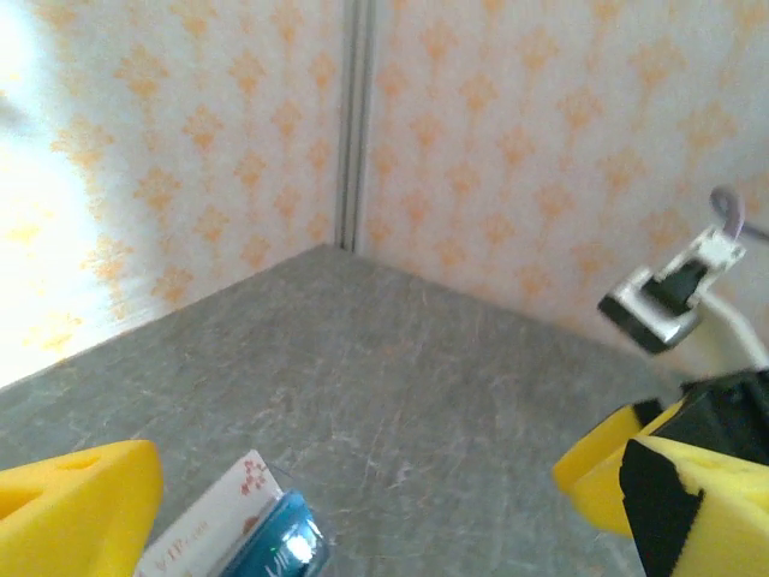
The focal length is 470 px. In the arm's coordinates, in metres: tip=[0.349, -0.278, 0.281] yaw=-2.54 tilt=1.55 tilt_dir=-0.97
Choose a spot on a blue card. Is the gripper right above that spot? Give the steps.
Blue card: at (286, 547)
Spot straight below the gripper: below the picture
Error right in the picture ≈ -0.039 m
Error up in the picture ≈ 0.106 m
Picture right, in the arm's axes = (cos(yaw), sin(yaw)) = (cos(-2.54), sin(-2.54)) = (-0.824, -0.566)
Picture up, in the arm's axes = (-sin(yaw), cos(yaw)) = (0.566, -0.824)
Move = error right × picture right + error up × picture up = -0.039 × (-0.824, -0.566) + 0.106 × (0.566, -0.824) = (0.092, -0.065) m
Goal = tip + move = (0.349, -0.278) + (0.092, -0.065) = (0.441, -0.343) m
Distance to move = √(0.092² + (-0.065)²) = 0.113 m
Lined up (within 0.02 m)? 0.113 ≥ 0.02, so no
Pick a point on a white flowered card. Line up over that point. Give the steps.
White flowered card: at (222, 516)
Spot straight below the gripper: below the picture
Error right in the picture ≈ -0.074 m
Error up in the picture ≈ 0.106 m
Picture right, in the arm's axes = (cos(yaw), sin(yaw)) = (cos(-2.54), sin(-2.54)) = (-0.824, -0.566)
Picture up, in the arm's axes = (-sin(yaw), cos(yaw)) = (0.566, -0.824)
Move = error right × picture right + error up × picture up = -0.074 × (-0.824, -0.566) + 0.106 × (0.566, -0.824) = (0.121, -0.045) m
Goal = tip + move = (0.349, -0.278) + (0.121, -0.045) = (0.470, -0.323) m
Distance to move = √(0.121² + (-0.045)²) = 0.129 m
Lined up before the move (within 0.02 m)? 0.129 ≥ 0.02, so no
